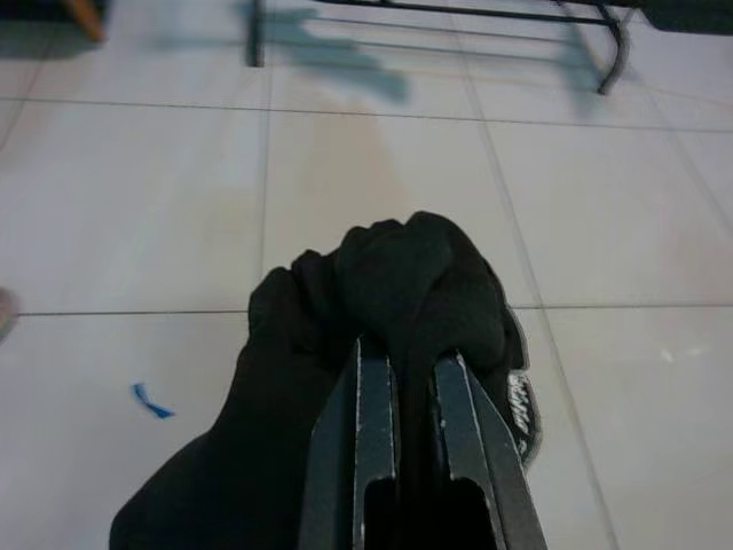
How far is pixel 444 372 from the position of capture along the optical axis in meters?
0.082

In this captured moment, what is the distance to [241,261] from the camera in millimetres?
931

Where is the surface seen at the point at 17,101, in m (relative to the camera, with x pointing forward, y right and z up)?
(1.103, -0.840, 0.408)

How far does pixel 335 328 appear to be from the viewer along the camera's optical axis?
5.39 inches

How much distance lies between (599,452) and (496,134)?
31.91 inches

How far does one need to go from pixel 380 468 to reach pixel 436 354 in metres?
0.028

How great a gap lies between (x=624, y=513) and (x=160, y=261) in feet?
3.122

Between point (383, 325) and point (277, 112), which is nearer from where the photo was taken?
point (383, 325)

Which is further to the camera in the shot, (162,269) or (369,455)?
(162,269)

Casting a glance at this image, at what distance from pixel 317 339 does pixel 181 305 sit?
803mm

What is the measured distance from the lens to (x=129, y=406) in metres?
0.760

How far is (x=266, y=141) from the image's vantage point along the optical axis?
1122mm

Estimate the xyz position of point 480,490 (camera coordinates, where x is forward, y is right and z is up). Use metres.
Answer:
(0.065, 0.016, -0.031)

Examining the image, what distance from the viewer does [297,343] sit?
13.7 centimetres

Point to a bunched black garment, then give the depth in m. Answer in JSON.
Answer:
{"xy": [389, 281], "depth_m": 0.108}

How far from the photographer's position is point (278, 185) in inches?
41.38

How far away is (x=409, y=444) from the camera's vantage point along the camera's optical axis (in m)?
0.079

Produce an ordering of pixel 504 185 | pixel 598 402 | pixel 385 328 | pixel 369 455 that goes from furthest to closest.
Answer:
1. pixel 504 185
2. pixel 598 402
3. pixel 385 328
4. pixel 369 455
